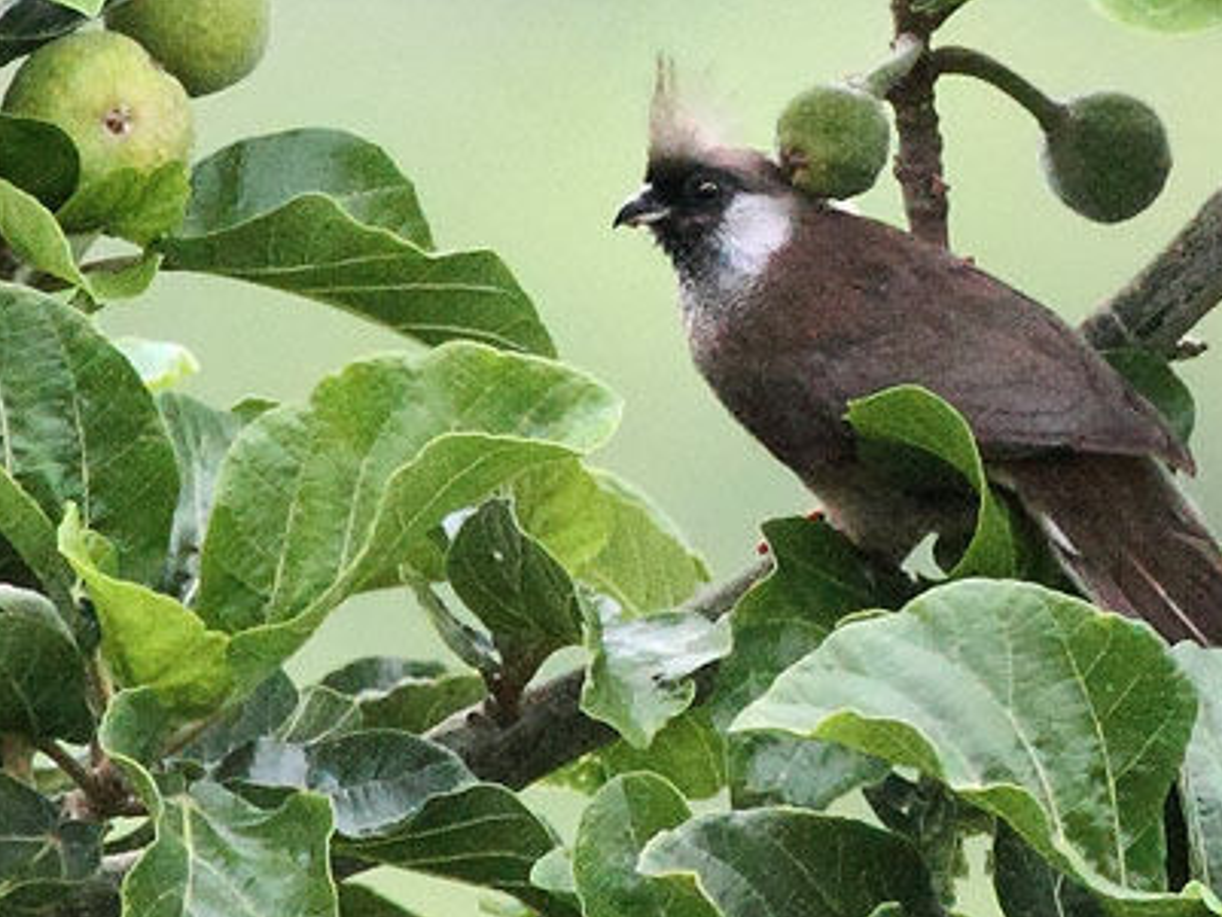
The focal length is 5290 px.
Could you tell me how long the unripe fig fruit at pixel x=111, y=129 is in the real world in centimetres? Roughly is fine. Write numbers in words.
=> four centimetres
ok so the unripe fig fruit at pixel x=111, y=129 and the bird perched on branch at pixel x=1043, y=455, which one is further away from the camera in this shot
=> the bird perched on branch
